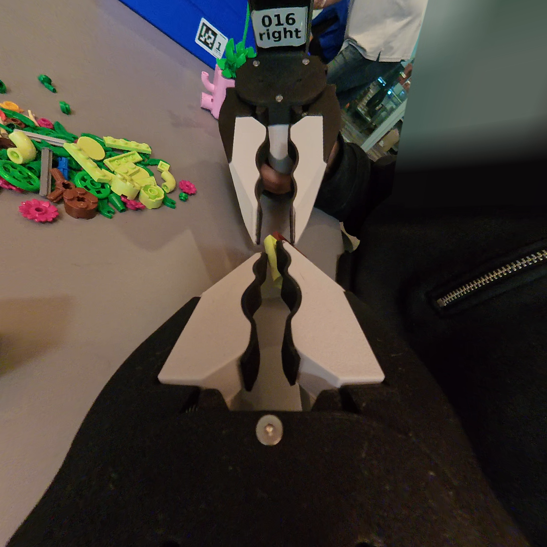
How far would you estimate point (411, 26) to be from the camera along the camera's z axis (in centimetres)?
125.5

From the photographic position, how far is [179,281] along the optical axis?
6.28 inches

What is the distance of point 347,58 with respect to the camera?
4.457 feet

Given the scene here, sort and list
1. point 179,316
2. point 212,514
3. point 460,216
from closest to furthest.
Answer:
point 212,514 → point 179,316 → point 460,216

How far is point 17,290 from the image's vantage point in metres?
0.109

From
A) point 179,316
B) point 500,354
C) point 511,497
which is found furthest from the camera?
point 500,354

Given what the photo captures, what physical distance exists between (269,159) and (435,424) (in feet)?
0.732

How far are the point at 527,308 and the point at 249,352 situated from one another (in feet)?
0.581

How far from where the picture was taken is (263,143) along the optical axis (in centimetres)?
17.2

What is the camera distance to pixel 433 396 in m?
0.061

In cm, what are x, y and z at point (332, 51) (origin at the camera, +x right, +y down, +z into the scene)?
(45.8, -170.9, 177.1)

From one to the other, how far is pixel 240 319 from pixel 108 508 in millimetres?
52

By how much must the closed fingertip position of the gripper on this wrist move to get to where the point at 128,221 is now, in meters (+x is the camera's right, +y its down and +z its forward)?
(-0.101, -0.022, 0.007)

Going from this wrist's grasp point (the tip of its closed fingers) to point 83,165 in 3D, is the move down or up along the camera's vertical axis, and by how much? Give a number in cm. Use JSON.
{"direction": "up", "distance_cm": 5.5}

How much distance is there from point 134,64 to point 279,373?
35.2cm

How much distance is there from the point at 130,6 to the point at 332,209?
382mm

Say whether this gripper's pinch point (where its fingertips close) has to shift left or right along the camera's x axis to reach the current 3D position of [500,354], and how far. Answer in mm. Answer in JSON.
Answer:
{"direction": "right", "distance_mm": 142}

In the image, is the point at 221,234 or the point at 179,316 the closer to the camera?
the point at 179,316

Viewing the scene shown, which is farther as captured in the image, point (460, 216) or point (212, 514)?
point (460, 216)

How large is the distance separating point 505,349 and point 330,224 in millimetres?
244

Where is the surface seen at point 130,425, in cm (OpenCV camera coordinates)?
(-3.4, 3.6, 5.4)

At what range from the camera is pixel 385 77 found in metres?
4.314

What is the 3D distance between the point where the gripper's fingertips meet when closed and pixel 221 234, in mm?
73

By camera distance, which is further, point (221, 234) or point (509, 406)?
point (221, 234)

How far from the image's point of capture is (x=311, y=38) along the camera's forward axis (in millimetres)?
1801

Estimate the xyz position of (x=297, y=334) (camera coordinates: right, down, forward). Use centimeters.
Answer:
(0.8, 2.1, 7.8)

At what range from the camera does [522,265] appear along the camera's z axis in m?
0.148
